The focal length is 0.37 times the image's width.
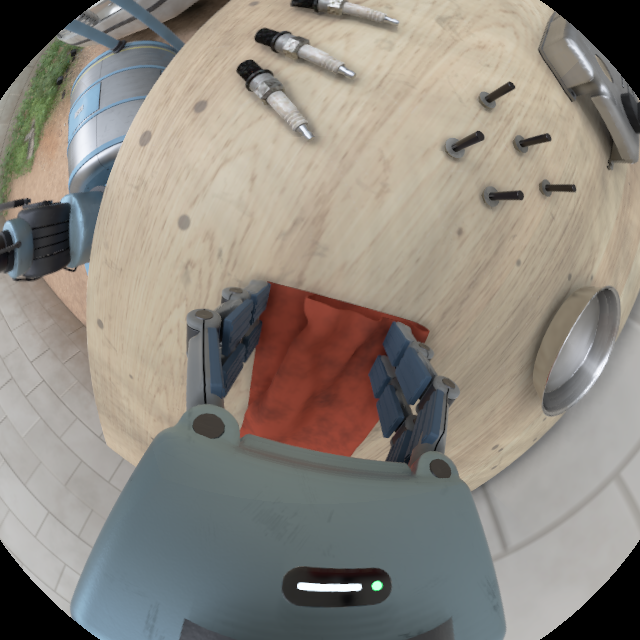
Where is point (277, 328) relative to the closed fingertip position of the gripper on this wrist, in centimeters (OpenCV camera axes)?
(-3.2, -0.9, 1.5)

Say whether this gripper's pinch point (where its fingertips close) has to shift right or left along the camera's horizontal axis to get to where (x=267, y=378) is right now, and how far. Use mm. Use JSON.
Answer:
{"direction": "left", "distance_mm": 44}

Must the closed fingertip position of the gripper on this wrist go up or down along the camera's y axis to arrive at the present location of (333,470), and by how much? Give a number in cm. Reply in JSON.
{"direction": "down", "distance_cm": 2.0}

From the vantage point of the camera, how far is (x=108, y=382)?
0.210m

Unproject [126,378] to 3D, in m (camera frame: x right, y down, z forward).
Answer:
(-0.225, 0.068, 0.201)

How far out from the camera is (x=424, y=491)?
0.041 m

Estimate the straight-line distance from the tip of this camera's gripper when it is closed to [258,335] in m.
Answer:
0.045

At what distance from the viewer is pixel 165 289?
15.5cm

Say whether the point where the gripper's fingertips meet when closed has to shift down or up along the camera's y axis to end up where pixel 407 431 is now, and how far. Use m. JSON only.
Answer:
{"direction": "down", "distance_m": 0.040}

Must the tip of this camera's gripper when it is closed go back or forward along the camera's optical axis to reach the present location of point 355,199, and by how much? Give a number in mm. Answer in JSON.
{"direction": "back", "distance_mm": 21}

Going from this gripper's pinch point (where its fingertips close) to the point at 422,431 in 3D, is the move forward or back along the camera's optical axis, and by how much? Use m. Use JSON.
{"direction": "back", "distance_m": 0.073}

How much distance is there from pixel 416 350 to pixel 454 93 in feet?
0.593

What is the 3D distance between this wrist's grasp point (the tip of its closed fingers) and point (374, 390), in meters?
0.048

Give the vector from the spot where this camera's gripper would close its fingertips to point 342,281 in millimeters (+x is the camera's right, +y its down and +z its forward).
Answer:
(12, -39, 0)

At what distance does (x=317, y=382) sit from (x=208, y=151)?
0.581 feet

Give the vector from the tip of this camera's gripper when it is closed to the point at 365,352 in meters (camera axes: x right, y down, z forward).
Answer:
(0.031, 0.009, 0.018)

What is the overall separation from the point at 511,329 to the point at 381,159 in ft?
0.561

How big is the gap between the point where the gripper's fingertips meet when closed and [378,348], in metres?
0.044

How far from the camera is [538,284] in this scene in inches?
5.40

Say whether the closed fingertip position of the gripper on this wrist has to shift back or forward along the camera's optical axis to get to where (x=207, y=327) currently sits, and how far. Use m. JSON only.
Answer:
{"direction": "back", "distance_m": 0.065}
